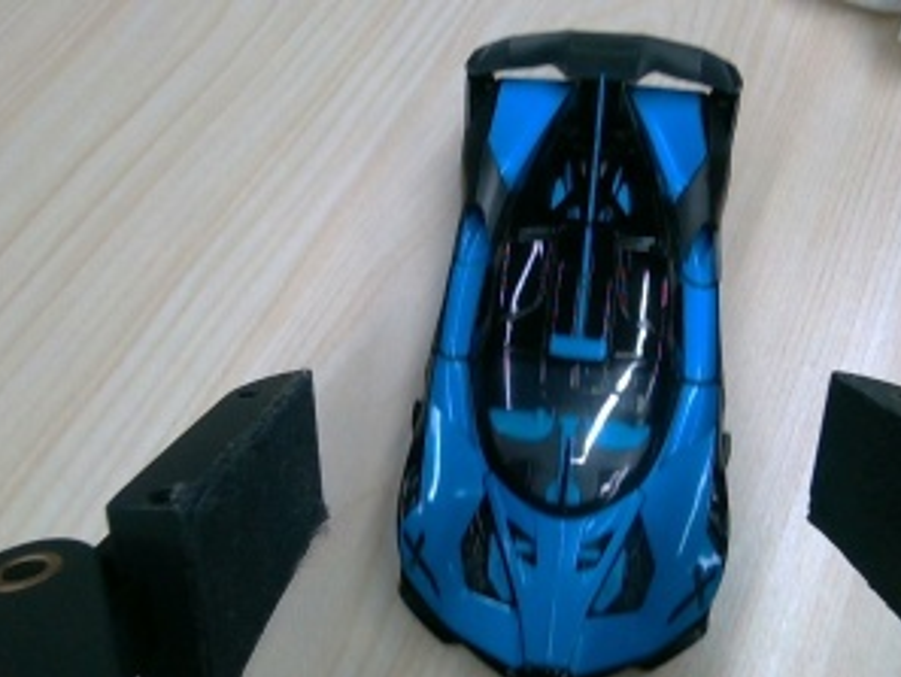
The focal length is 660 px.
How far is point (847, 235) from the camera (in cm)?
18.1
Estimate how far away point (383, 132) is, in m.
0.20
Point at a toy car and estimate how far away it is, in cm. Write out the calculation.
Location: (565, 496)
Edges: (433, 355), (718, 363)
Size in pixels = sqrt((718 - 433)^2 + (363 - 355)^2) = 285 px
Actual size ≈ 6.2 cm
Distance = focal length * actual size / size in pixels = 660 * 6.2 / 285 = 14.4 cm
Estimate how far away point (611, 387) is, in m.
0.14
